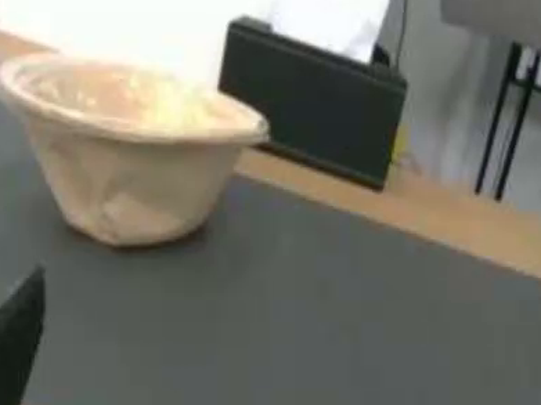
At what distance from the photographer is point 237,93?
2.441ft

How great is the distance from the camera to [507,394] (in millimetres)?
414

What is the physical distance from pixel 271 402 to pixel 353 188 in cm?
41.7

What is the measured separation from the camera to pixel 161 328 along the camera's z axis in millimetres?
363

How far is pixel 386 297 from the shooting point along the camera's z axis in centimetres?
49.1

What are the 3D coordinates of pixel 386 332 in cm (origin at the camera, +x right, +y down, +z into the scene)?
(7.6, 6.5, 44.1)

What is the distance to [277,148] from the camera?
753mm

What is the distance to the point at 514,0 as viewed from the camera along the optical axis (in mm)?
2032

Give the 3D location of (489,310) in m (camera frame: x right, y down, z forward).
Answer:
(0.170, 0.064, 0.525)

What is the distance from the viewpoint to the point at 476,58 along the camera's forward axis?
321.5 centimetres

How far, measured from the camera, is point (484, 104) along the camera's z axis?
3256mm

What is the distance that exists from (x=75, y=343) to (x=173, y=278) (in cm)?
9.8

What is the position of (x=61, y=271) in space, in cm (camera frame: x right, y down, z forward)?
(-11.9, 3.0, 37.8)

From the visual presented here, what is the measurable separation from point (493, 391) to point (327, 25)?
0.459 m

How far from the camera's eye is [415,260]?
1.910 ft

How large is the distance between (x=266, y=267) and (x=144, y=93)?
5.64 inches

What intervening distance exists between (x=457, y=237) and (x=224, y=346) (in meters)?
0.379
